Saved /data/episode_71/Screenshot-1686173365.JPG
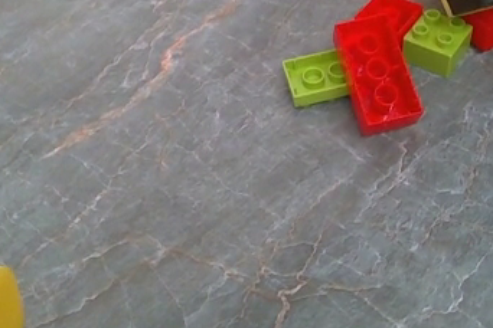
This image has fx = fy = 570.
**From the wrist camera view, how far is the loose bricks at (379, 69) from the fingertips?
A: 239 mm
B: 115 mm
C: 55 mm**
A

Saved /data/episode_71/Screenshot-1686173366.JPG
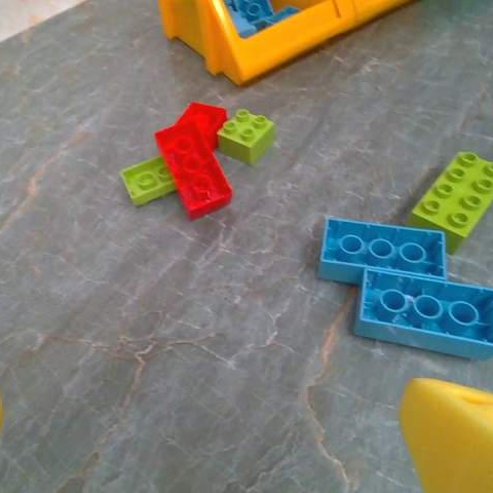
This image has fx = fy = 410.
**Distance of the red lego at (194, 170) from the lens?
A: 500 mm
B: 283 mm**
B

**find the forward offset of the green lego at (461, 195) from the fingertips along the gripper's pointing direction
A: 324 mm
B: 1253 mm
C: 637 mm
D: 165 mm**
D

